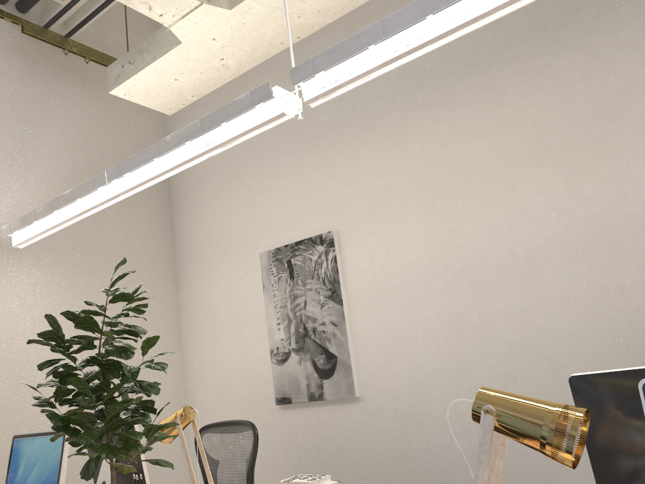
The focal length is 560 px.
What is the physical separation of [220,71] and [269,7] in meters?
0.62

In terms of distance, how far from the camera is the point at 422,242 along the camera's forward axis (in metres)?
3.67

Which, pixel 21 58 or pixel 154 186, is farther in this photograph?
pixel 154 186

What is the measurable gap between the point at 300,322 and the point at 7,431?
6.79ft

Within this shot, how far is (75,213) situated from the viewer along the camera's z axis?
3250 mm

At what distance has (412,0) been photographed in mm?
3910

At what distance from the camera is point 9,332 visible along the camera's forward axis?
3838mm

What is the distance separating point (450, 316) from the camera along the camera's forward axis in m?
3.50

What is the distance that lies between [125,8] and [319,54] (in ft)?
12.2

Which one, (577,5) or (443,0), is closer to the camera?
(443,0)

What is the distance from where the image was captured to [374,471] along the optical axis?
371cm

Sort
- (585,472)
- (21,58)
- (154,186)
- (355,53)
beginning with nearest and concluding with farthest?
(355,53) → (585,472) → (21,58) → (154,186)

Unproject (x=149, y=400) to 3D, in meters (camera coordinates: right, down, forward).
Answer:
(-0.62, 0.54, 2.02)

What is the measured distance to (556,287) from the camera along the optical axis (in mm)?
3145

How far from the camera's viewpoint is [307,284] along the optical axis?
4143 mm

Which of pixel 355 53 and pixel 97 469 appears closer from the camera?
pixel 355 53

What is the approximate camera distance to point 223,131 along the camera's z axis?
8.38ft

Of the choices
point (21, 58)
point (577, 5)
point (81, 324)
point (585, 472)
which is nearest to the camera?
point (81, 324)

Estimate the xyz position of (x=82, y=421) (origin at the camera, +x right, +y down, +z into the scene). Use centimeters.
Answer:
(-76, 54, 176)

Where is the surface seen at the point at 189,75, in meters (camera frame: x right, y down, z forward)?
(-0.77, -1.01, 3.24)

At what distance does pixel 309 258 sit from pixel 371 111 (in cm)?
116

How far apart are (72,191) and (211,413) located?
232 cm

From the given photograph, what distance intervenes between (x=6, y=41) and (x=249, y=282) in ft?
8.69
